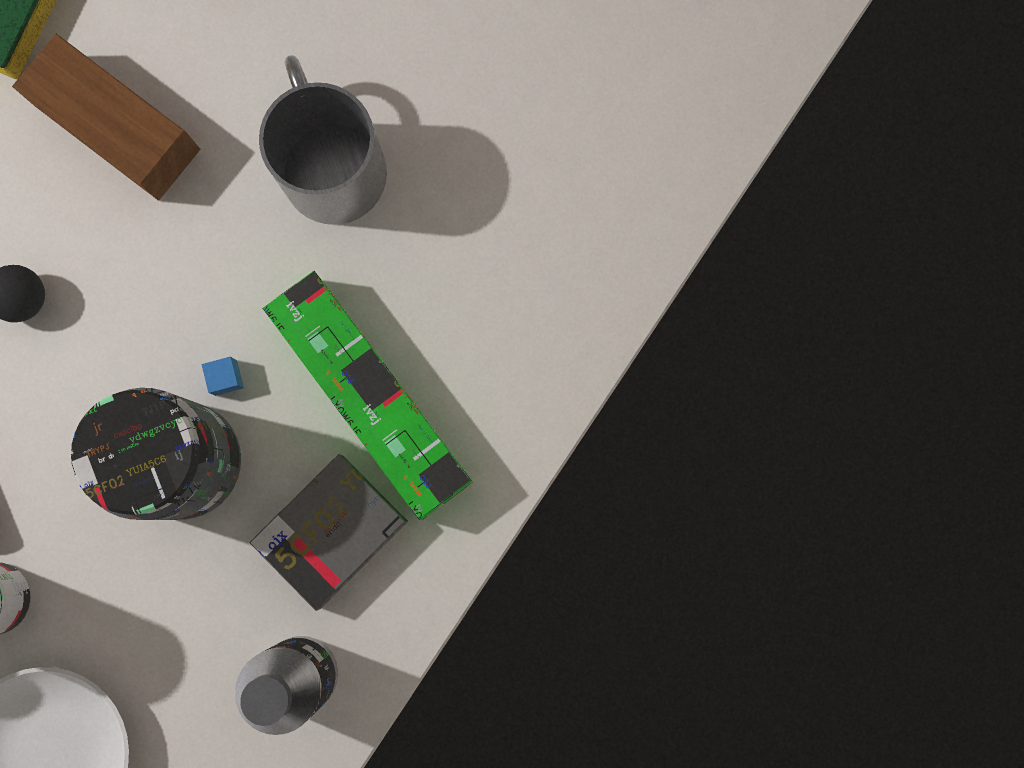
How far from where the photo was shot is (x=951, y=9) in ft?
6.061

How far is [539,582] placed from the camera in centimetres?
175.4

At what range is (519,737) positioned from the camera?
5.677 feet

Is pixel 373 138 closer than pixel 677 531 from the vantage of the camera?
Yes

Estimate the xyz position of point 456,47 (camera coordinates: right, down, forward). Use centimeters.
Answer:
(-4.3, -26.2, 94.9)

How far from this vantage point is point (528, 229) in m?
0.933

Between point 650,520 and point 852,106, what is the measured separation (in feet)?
2.266

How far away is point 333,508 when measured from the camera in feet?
2.900

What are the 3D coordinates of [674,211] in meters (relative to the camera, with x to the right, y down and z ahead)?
(0.124, -0.132, 0.935)

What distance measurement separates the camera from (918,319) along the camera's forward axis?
5.892ft

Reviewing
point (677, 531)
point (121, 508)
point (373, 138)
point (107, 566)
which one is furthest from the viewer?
point (677, 531)

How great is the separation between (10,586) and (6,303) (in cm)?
20.3

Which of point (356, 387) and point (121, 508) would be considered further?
point (356, 387)

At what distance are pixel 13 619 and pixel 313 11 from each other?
508 mm

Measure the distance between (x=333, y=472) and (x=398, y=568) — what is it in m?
0.088

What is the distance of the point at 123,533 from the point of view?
2.979 feet

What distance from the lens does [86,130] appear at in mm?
893
